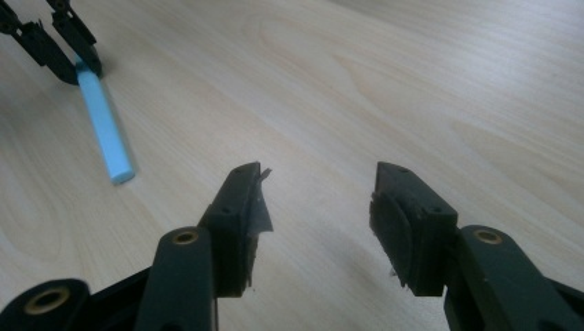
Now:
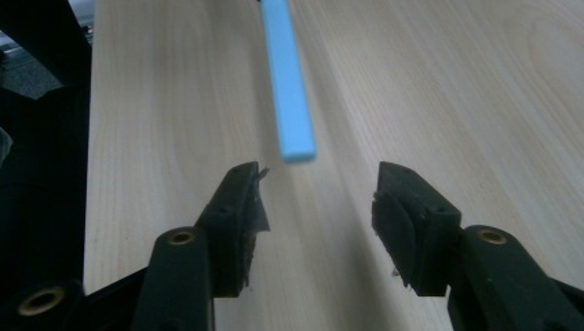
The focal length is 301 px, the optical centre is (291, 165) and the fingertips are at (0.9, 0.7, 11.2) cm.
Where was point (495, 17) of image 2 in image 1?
[235, 28]
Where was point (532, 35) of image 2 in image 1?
[262, 31]
